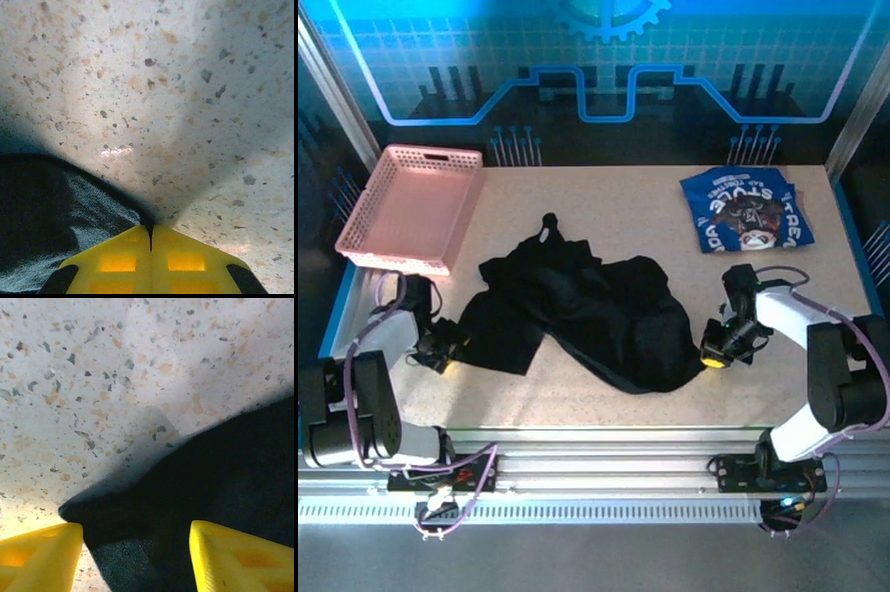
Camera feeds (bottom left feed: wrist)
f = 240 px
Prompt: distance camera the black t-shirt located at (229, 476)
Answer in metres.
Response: 0.095 metres

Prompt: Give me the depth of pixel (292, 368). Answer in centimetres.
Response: 8.8 centimetres

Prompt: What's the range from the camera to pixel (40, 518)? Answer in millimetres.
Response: 83 millimetres

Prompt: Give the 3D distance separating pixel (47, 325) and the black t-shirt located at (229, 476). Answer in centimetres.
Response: 8.1 centimetres

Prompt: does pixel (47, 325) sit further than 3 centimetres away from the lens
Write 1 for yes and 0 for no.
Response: 1

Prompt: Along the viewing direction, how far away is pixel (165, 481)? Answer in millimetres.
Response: 89 millimetres

